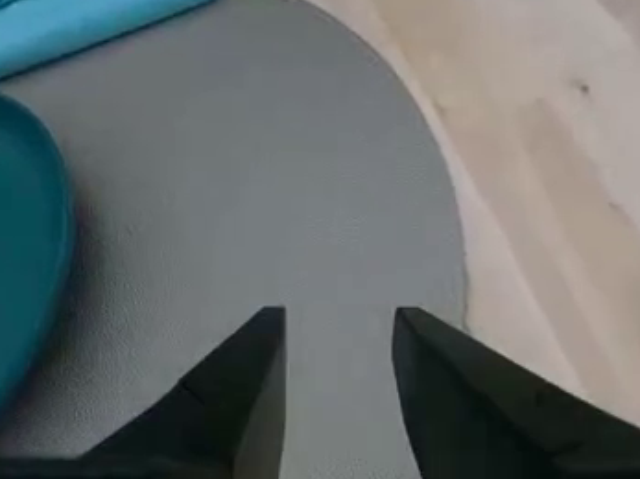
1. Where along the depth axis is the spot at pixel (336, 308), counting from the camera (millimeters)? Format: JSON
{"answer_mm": 223}
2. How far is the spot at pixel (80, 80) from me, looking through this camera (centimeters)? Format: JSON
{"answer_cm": 30.1}
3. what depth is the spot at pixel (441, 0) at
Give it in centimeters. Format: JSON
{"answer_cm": 28.5}
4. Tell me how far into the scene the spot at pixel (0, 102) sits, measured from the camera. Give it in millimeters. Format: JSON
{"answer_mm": 260}
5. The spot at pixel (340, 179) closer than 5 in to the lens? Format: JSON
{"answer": false}
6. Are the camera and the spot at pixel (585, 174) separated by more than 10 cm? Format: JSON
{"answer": true}
